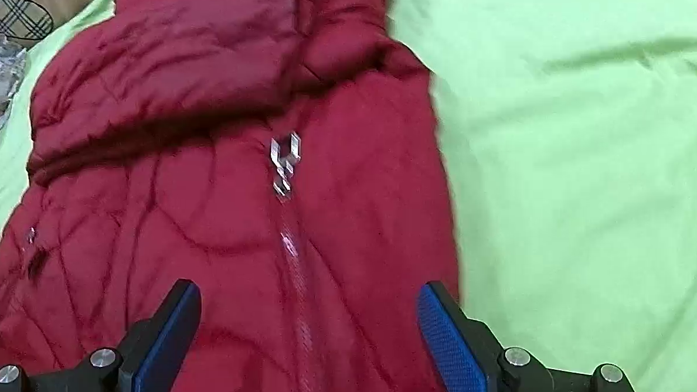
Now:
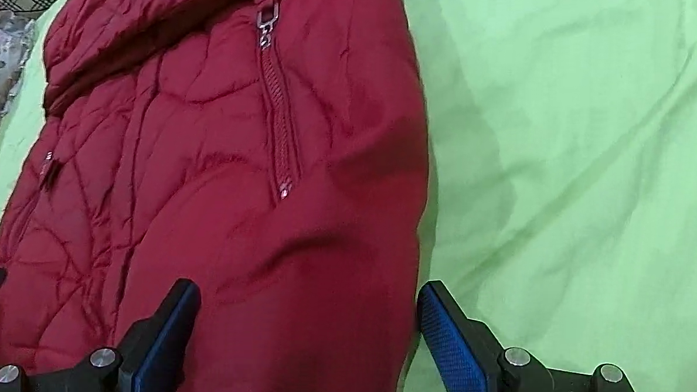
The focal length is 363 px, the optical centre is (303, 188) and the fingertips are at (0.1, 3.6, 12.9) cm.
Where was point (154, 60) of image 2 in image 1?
[150, 160]
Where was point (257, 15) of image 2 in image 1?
[272, 145]
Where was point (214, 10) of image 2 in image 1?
[223, 120]
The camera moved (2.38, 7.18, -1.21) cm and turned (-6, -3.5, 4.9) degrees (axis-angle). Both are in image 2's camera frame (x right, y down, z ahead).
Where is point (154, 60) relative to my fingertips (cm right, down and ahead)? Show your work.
Same point in image 1: (150, 160)
Lens distortion: too large to triangulate
Depth ~ 28.6 cm
Right of the camera ~ -13.1 cm
Down from the camera ~ -11.3 cm
Offset = (right, down, depth) - fingertips = (-13.1, -11.3, 28.6) - (0.1, 3.6, 12.9) = (-13.2, -14.9, 15.7) cm
Is that point where the fingertips would close? no
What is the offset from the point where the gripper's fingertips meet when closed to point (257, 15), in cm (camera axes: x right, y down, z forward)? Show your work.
Same point in image 1: (272, 145)
Lens distortion: too large to triangulate
Depth ~ 23.2 cm
Right of the camera ~ -3.3 cm
Down from the camera ~ -12.1 cm
Offset = (right, down, depth) - fingertips = (-3.3, -12.1, 23.2) - (0.1, 3.6, 12.9) = (-3.4, -15.7, 10.3) cm
Is that point where the fingertips would close? no
